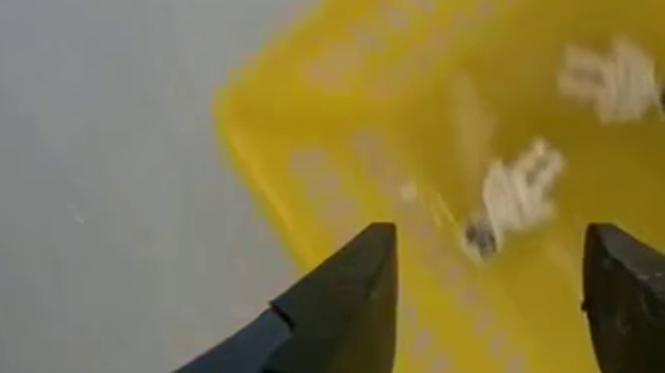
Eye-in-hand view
In camera coordinates, the spot at (62,312) has a depth of 26.1 centimetres.
The image puts the spot at (469,62) at a depth of 16.4 centimetres.
The spot at (32,221) lies at roughly 26.2 centimetres from the camera.
The distance from the spot at (469,62) to the spot at (50,44) is 15.7 centimetres.
Seen from the camera, of the spot at (306,58) and the spot at (114,171) the further one is the spot at (114,171).
